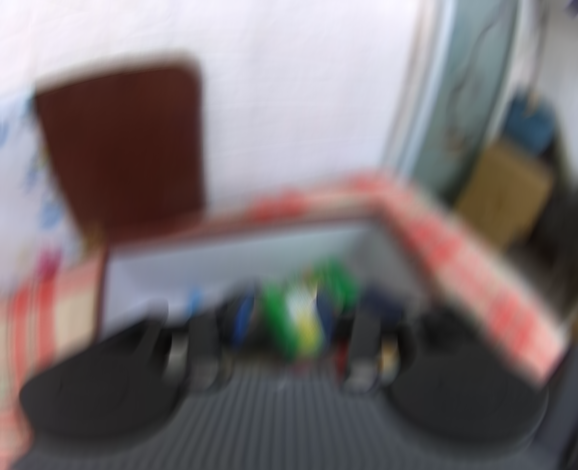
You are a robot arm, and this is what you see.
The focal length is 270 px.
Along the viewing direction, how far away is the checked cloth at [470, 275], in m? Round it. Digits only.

0.35

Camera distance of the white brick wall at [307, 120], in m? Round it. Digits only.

0.44

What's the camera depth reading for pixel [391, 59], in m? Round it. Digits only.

0.46

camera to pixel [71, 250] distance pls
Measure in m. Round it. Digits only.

0.29

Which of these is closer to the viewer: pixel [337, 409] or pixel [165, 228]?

pixel [337, 409]

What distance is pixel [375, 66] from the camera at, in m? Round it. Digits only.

0.45

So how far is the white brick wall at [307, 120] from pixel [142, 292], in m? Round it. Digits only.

0.37

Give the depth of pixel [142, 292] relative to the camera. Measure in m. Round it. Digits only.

0.26

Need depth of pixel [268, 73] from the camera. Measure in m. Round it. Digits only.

0.35

